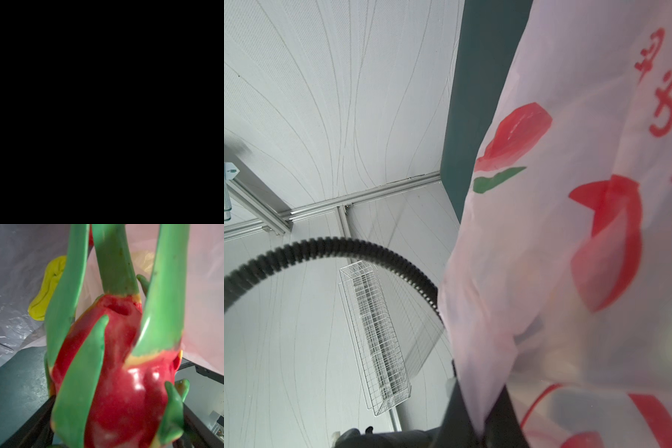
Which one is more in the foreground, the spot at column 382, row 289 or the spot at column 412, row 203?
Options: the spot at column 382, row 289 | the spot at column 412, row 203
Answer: the spot at column 382, row 289
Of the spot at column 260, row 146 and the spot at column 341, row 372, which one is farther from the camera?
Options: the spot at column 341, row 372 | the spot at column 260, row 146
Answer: the spot at column 341, row 372
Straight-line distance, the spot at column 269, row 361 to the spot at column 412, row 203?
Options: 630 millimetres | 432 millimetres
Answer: 630 millimetres
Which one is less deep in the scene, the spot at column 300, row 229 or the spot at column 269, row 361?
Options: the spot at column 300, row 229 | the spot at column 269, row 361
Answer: the spot at column 269, row 361
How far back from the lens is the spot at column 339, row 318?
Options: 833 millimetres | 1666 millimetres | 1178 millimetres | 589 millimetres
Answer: 833 millimetres
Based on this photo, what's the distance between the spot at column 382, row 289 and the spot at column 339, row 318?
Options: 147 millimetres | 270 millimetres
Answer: 147 millimetres
